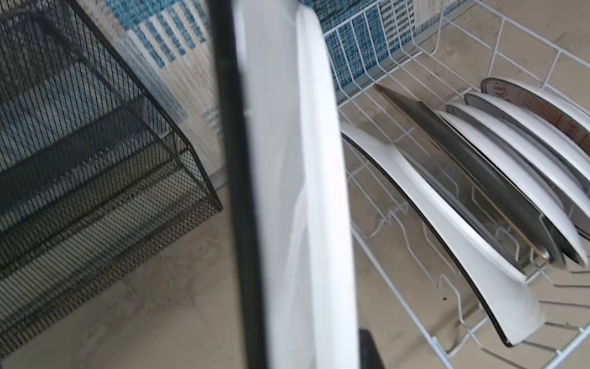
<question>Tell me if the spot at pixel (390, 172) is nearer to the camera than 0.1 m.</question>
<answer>No.</answer>
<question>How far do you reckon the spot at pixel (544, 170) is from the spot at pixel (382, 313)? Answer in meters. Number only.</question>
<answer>0.240</answer>
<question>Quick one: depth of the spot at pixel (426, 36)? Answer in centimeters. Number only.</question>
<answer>63.7</answer>
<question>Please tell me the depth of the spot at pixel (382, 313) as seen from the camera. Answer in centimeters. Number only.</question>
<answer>44.2</answer>
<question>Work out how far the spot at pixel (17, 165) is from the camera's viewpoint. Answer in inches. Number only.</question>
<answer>17.4</answer>
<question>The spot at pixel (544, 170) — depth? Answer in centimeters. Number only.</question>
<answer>28.1</answer>
